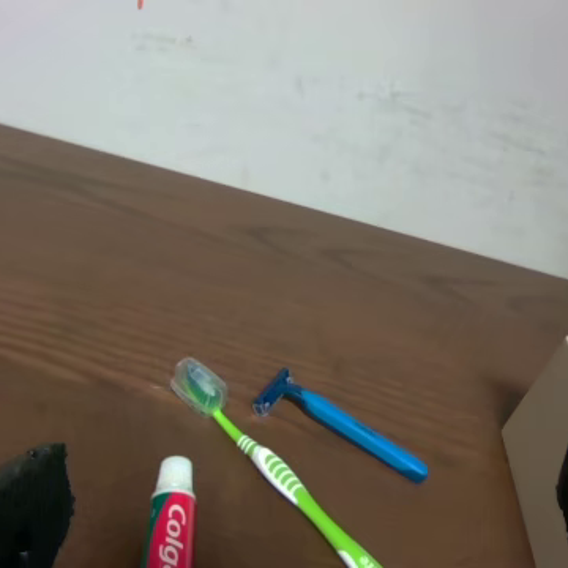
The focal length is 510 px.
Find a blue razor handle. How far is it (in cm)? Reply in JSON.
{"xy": [321, 409], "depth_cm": 32.7}
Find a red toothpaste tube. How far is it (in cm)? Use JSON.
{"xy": [172, 502], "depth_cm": 23.9}
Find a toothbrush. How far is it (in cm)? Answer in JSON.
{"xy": [198, 385], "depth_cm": 31.5}
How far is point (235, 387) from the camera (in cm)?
34.2
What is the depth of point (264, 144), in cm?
58.4
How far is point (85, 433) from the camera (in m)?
0.283
